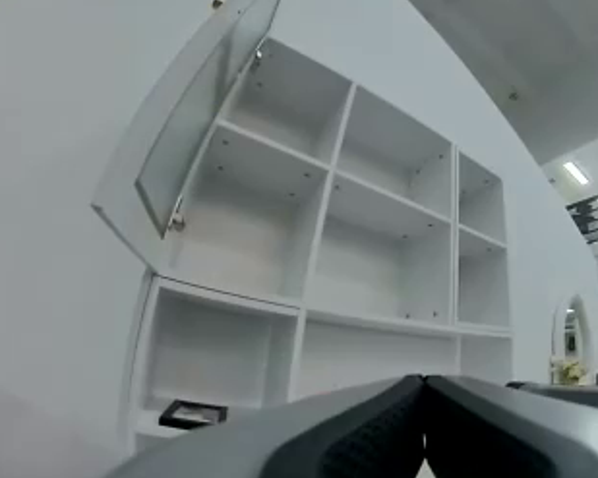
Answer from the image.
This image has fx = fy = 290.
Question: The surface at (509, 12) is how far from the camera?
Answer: 120 in

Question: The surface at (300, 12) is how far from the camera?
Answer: 46 in

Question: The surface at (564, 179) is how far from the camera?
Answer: 172 in

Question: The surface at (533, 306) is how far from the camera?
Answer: 47 in

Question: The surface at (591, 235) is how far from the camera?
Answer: 123 in

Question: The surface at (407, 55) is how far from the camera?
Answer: 54 in

